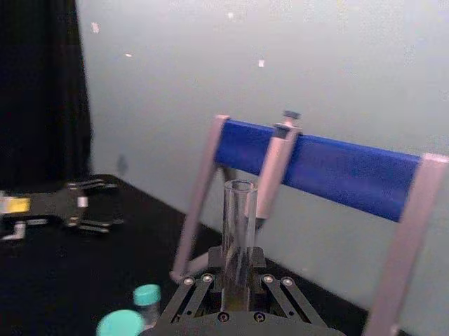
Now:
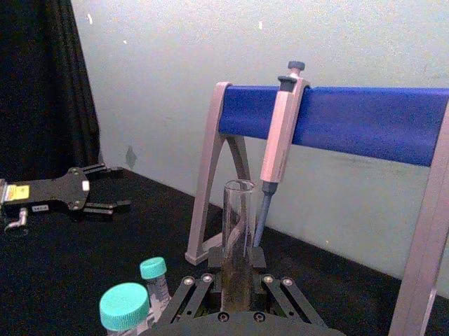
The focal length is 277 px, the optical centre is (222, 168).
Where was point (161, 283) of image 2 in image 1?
[154, 309]
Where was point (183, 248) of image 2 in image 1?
[169, 268]
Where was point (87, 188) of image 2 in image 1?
[83, 205]
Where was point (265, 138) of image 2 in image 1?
[257, 174]
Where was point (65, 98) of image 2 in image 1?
[62, 101]
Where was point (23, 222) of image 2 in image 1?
[20, 236]
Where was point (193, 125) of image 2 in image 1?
[188, 144]
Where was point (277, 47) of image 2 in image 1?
[274, 85]
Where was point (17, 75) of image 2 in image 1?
[15, 75]
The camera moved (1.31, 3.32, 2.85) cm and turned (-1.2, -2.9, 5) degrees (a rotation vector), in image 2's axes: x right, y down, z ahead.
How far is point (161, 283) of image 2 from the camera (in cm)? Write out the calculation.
Match in image 1: (154, 309)
Lens distortion: small
Corrected for the turn = (154, 309) rotated by (1.2, 2.9, -5) degrees = (181, 305)
Shift in y = 305 - 283 = 22 px
Pixels from centre = 305 - 168 = 137 px
Depth = (focal length * move down - pixels from centre * move ahead) / shift = (277 * 3.32 - 137 * 2.85) / 22 = (919.64 - 390.45) / 22 = 529.19 / 22 = 24.1 cm
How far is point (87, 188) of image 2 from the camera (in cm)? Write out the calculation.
Match in image 1: (83, 205)
Lens distortion: small
Corrected for the turn = (83, 205) rotated by (1.2, 2.9, -5) degrees = (104, 209)
Shift in y = 209 - 188 = 21 px
Pixels from centre = 209 - 168 = 41 px
Depth = (focal length * move down - pixels from centre * move ahead) / shift = (277 * 3.32 - 41 * 2.85) / 21 = (919.64 - 116.85) / 21 = 802.79 / 21 = 38.2 cm
